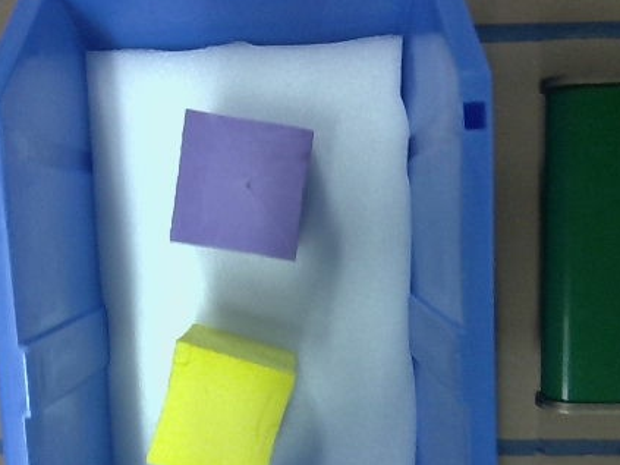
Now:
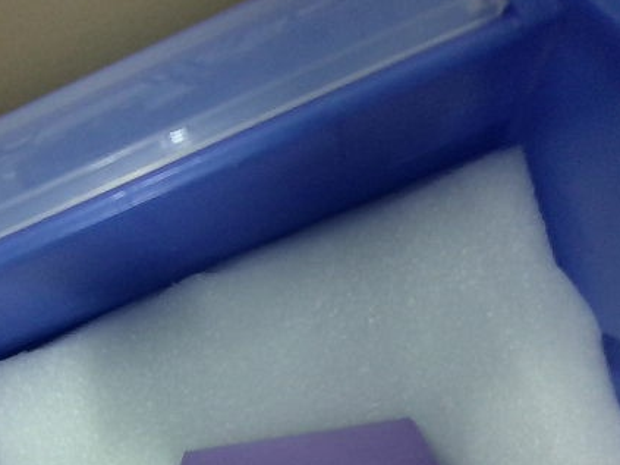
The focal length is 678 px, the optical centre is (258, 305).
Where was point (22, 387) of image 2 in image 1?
[145, 66]
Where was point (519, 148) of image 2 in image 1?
[401, 38]
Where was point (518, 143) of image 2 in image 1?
[401, 35]
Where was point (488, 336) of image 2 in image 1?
[363, 118]
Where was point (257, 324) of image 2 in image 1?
[263, 75]
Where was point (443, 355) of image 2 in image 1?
[340, 119]
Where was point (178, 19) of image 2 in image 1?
out of view
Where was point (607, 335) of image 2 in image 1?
[412, 131]
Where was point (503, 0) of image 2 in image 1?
out of view
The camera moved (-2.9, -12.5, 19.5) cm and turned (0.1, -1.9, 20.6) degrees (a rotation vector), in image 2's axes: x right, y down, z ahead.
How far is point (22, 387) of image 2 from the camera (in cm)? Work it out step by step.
Match in image 1: (145, 66)
Lens distortion: small
With the camera's turn undone = (145, 66) rotated by (-0.1, 1.9, -20.6) degrees = (92, 120)
Shift in y = 120 - 387 = -267 px
Pixels from centre = 120 - 305 = -185 px
Depth = (focal length * move down - pixels from centre * move ahead) / shift = (678 * (-12.5) - (-185) * 19.5) / (-267) = (-8475 - (-3607.5)) / (-267) = -4867.5 / (-267) = 18.2 cm
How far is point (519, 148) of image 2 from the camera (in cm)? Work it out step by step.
Match in image 1: (401, 38)
Lens distortion: small
With the camera's turn undone = (401, 38) rotated by (-0.1, 1.9, -20.6) degrees = (320, 1)
Shift in x = 320 - 519 = -199 px
Pixels from centre = 320 - 258 = 62 px
Depth = (focal length * move right - pixels from centre * move ahead) / shift = (678 * (-2.9) - 62 * 19.5) / (-199) = (-1966.2 - 1209) / (-199) = -3175.2 / (-199) = 16.0 cm
